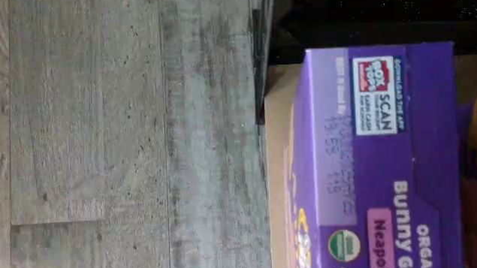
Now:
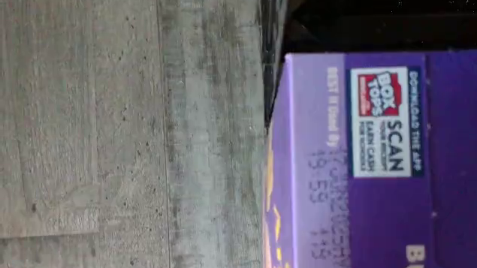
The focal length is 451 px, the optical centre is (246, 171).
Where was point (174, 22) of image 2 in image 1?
[174, 30]
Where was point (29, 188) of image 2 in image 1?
[41, 179]
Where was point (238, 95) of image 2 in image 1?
[232, 96]
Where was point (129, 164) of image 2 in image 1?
[133, 157]
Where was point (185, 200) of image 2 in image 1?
[183, 190]
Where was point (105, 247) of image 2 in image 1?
[110, 232]
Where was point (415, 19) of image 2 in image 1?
[382, 25]
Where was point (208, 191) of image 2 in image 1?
[204, 182]
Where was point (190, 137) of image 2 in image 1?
[188, 133]
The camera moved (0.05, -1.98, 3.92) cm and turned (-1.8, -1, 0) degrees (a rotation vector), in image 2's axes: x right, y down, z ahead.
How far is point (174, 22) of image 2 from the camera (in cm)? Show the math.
Match in image 1: (174, 30)
Lens distortion: small
Without the rotation = (174, 30) rotated by (1.8, 1, 0) degrees = (181, 15)
Disparity in x = 181 - 174 = 7 px, too small to triangulate
Estimated depth: about 38.6 cm
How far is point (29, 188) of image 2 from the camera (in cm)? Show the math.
Match in image 1: (41, 179)
Lens distortion: small
Without the rotation = (41, 179) rotated by (1.8, 1, 0) degrees = (50, 165)
Disparity in y = 165 - 188 = -23 px
Pixels from centre = 165 - 171 = -6 px
Depth = (focal length * move down - pixels from centre * move ahead) / disparity = (451 * (-1.98) - (-6) * 3.92) / (-23) = (-892.98 - (-23.52)) / (-23) = -869.46 / (-23) = 37.8 cm
